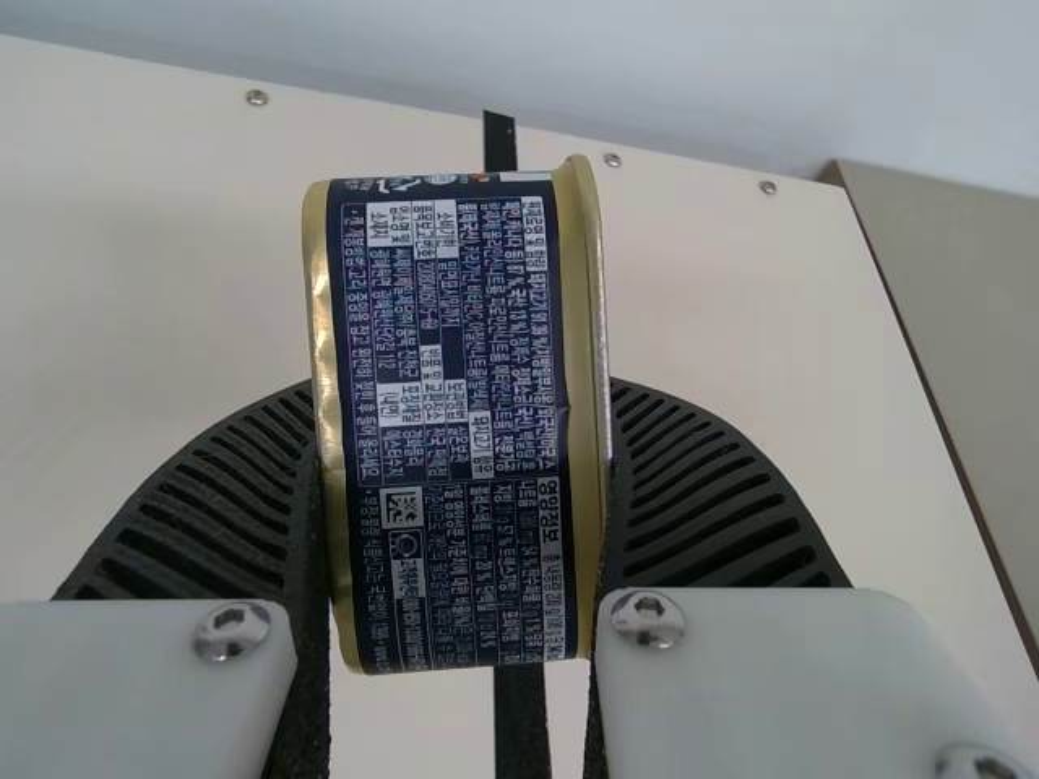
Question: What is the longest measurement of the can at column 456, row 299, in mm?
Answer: 78

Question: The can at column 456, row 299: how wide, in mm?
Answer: 44

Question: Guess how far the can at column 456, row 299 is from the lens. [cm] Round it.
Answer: 10

